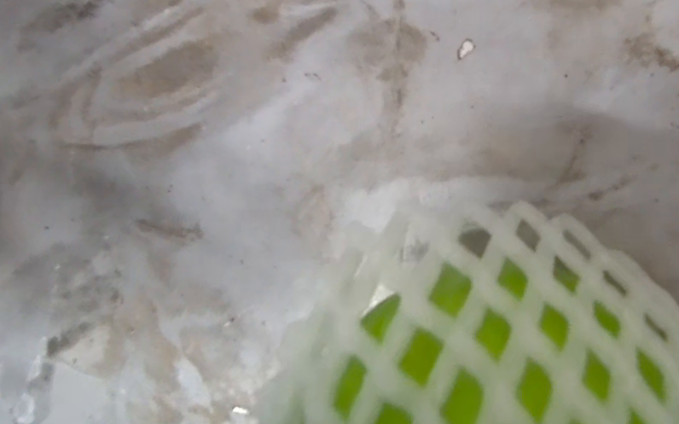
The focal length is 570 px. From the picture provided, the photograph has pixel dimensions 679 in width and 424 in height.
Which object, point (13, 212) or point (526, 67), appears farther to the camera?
point (13, 212)

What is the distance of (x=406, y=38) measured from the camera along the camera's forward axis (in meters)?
0.123

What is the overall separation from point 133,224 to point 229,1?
58 millimetres

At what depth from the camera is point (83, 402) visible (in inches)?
7.12

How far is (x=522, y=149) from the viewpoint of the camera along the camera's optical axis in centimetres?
11.5

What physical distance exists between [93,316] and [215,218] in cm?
4.5

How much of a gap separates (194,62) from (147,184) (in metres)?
0.031

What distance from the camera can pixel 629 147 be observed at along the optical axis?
0.343ft

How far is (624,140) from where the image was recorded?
0.344 ft

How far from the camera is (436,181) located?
125 mm

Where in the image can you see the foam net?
[498, 347]

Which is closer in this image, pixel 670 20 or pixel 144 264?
pixel 670 20

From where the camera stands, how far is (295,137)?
140mm

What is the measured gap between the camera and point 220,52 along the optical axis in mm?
145

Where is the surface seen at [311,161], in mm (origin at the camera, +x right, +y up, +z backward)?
(-5, 11, -139)

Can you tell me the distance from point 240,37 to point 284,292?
0.057 m

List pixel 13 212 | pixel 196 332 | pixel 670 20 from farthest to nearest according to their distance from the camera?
pixel 13 212 → pixel 196 332 → pixel 670 20

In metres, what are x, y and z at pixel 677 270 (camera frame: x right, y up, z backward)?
(0.067, -0.012, -0.104)
